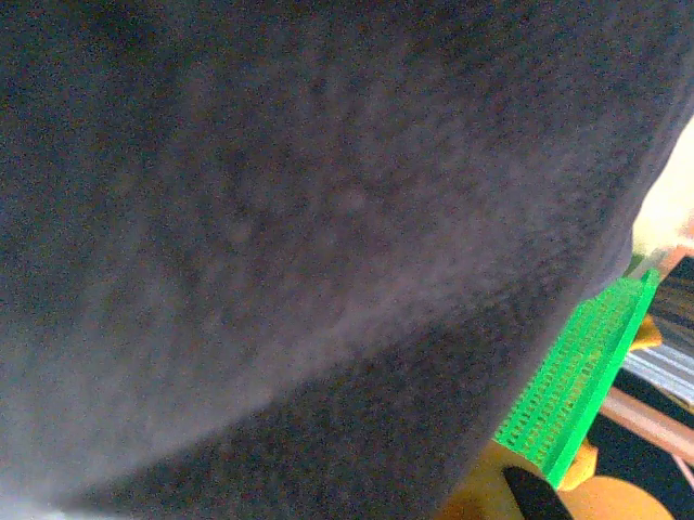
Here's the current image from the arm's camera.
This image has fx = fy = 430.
Okay, the surface at 405,423 versus the surface at 654,313: which one's closer to the camera?
the surface at 405,423
Of the two, the surface at 609,467 and the surface at 299,462, which one is farther back?
the surface at 609,467
I'm trying to figure out how much farther back the surface at 656,440 is than the surface at 523,462. Any idea? No need to be exact.
52 centimeters
how far the surface at 654,313 from the surface at 609,467
No need to be exact.
22 centimeters
Estimate depth: the surface at 412,441. No need to be exact.
7 centimeters
